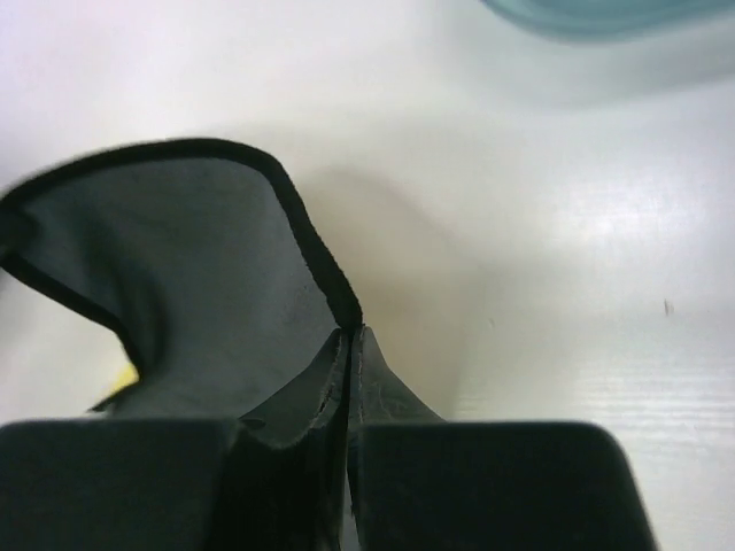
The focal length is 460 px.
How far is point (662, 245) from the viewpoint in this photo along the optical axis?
23.5 centimetres

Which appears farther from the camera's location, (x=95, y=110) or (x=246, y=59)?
(x=95, y=110)

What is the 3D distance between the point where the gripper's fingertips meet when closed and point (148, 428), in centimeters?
11.6

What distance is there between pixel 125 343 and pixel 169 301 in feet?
0.190

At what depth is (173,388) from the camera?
0.322 meters

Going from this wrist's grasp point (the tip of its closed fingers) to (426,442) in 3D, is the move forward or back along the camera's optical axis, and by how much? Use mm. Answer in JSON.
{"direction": "back", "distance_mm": 116}

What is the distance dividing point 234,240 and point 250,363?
0.267 ft

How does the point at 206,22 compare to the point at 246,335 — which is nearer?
the point at 246,335

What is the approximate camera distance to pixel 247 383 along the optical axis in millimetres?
288

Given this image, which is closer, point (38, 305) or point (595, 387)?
point (595, 387)

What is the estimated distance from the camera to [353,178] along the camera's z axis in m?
0.295

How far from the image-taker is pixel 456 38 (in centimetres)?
26.8

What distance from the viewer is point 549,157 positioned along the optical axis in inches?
9.96

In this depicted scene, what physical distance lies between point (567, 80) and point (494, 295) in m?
0.126

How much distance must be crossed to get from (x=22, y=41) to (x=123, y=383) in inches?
12.64

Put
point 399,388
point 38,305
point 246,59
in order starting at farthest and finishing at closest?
point 38,305
point 246,59
point 399,388

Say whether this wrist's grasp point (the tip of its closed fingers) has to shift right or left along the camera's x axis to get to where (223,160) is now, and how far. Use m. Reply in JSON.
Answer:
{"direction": "left", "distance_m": 0.067}

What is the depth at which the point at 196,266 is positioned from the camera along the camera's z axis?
26.3 centimetres

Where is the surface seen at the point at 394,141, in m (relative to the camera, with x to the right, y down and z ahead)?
(0.015, -0.086, 0.285)

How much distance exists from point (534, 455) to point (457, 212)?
0.818 feet

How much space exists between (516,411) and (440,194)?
0.136 m

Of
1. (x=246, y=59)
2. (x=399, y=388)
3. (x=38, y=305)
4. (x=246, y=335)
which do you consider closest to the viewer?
(x=399, y=388)

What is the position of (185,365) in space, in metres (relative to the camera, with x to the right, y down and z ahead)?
(-0.125, 0.059, 0.307)

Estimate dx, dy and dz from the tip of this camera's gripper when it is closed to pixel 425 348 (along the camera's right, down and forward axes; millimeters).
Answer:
(40, 24, 134)

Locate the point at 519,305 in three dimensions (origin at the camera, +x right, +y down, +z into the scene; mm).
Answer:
(87, 16, 262)

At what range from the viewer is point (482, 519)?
29 mm

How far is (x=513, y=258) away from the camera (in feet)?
0.859
